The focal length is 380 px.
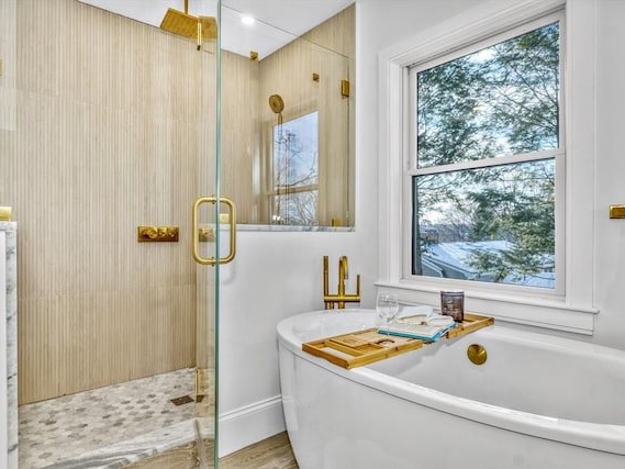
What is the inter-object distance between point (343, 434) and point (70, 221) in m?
2.03

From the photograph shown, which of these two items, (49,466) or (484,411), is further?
(49,466)

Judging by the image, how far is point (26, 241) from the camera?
2.18 meters

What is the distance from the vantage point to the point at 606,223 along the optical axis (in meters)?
1.48

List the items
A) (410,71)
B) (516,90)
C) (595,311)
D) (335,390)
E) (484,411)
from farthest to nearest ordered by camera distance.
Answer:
(410,71)
(516,90)
(595,311)
(335,390)
(484,411)

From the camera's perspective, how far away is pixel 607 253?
147 cm

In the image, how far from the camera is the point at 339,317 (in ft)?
6.31

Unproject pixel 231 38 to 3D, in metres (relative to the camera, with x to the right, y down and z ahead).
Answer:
(-0.46, -1.10, 2.14)

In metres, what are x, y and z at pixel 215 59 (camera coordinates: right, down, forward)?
(-0.39, -0.71, 1.56)

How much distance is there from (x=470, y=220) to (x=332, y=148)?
0.96 metres

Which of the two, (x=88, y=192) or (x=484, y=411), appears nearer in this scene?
(x=484, y=411)

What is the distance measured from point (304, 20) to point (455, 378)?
2357mm

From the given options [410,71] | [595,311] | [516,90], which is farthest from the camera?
[410,71]

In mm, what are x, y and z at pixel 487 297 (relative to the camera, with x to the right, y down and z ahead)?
(857, 307, 1839)

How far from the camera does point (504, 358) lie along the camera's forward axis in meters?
1.53

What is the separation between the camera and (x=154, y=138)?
2606 millimetres

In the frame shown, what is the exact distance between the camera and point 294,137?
228 centimetres

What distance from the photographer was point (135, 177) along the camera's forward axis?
2537mm

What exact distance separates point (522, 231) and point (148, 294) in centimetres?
228

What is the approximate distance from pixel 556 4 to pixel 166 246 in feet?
8.39

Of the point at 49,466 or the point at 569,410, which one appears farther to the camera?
the point at 49,466

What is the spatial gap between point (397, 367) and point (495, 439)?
85cm

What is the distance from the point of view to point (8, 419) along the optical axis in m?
1.41
